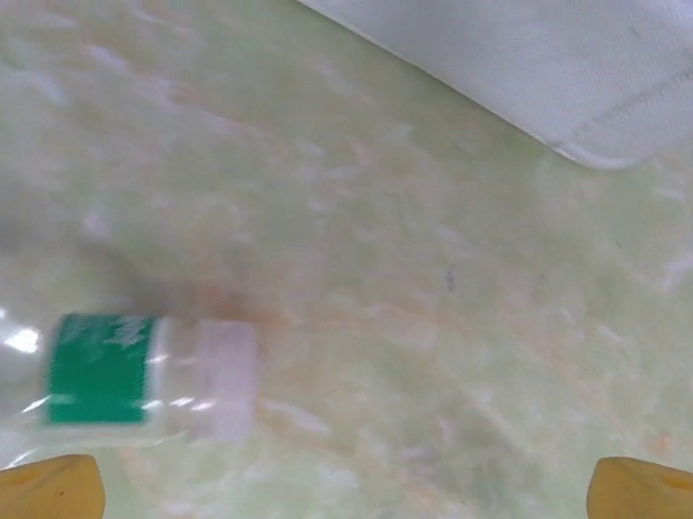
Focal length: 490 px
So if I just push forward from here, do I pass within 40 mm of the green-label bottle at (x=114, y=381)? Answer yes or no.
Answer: no
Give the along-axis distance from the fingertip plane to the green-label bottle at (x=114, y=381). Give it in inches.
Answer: 1.6 in
